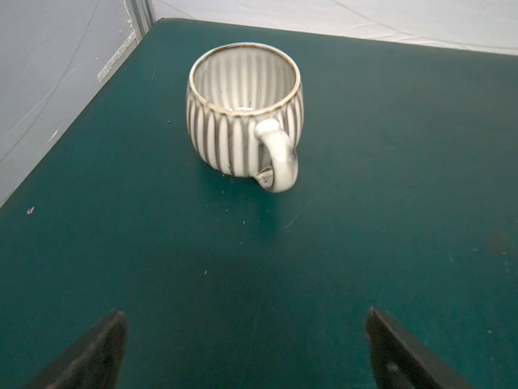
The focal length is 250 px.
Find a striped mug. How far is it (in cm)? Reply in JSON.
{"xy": [242, 115], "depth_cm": 16.6}
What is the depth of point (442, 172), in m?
0.227
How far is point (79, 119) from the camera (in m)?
0.284
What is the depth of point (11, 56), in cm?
25.5
